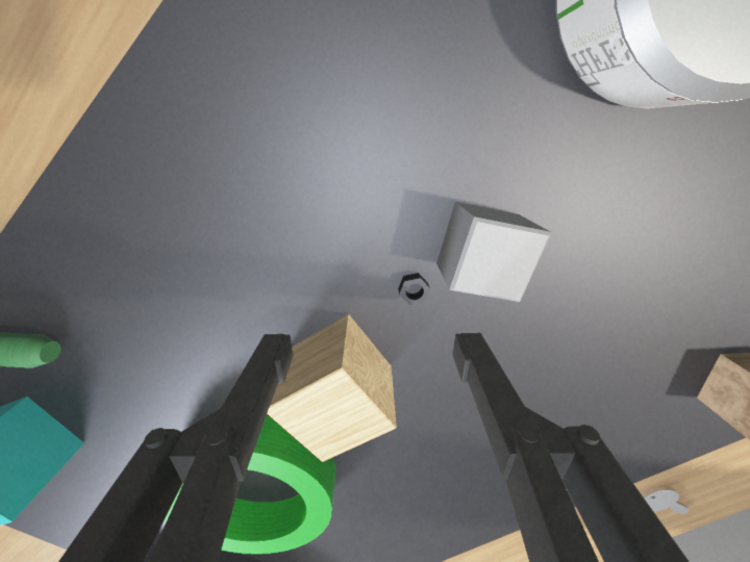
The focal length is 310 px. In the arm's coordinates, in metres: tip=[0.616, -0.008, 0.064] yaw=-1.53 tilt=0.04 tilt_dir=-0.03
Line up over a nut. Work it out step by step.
Nut: at (415, 296)
Going straight down, the gripper lands at: (372, 298)
Offset right in the picture ≈ 0.020 m
Offset up in the picture ≈ 0.002 m
Picture right, in the arm's axes = (cos(yaw), sin(yaw)) = (cos(-1.53), sin(-1.53)) = (0.041, -0.999)
Picture up, in the arm's axes = (-sin(yaw), cos(yaw)) = (0.999, 0.041)
Move = offset right * picture right + offset up * picture up = 0.020 * (0.041, -0.999) + 0.002 * (0.999, 0.041) = (0.003, -0.020) m
New position = tip + move = (0.616, -0.008) + (0.003, -0.020) = (0.619, -0.028) m
Length of the move = sqrt(0.003^2 + (-0.020)^2) = 0.02022 m
Already lined up (within 0.02 m)? 0.02022 >= 0.02, so no
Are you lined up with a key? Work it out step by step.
Key: at (664, 499)
Going straight down, the gripper lands at: (372, 298)
Offset right in the picture ≈ 0.210 m
Offset up in the picture ≈ -0.166 m
Picture right, in the arm's axes = (cos(yaw), sin(yaw)) = (cos(-1.53), sin(-1.53)) = (0.041, -0.999)
Picture up, in the arm's axes = (-sin(yaw), cos(yaw)) = (0.999, 0.041)
Move = offset right * picture right + offset up * picture up = 0.210 * (0.041, -0.999) + (-0.166) * (0.999, 0.041) = (-0.157, -0.217) m
New position = tip + move = (0.616, -0.008) + (-0.157, -0.217) = (0.459, -0.225) m
Length of the move = sqrt((-0.157)^2 + (-0.217)^2) = 0.268 m
Lined up (within 0.02 m)? 0.268 >= 0.02, so no
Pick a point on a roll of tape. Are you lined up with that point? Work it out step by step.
Roll of tape: at (288, 514)
Going straight down, the gripper lands at: (372, 298)
Offset right in the picture ≈ -0.060 m
Offset up in the picture ≈ -0.165 m
Picture right, in the arm's axes = (cos(yaw), sin(yaw)) = (cos(-1.53), sin(-1.53)) = (0.041, -0.999)
Picture up, in the arm's axes = (-sin(yaw), cos(yaw)) = (0.999, 0.041)
Move = offset right * picture right + offset up * picture up = -0.060 * (0.041, -0.999) + (-0.165) * (0.999, 0.041) = (-0.167, 0.053) m
New position = tip + move = (0.616, -0.008) + (-0.167, 0.053) = (0.449, 0.045) m
Length of the move = sqrt((-0.167)^2 + 0.053^2) = 0.175 m
Lined up (within 0.02 m)? 0.175 >= 0.02, so no
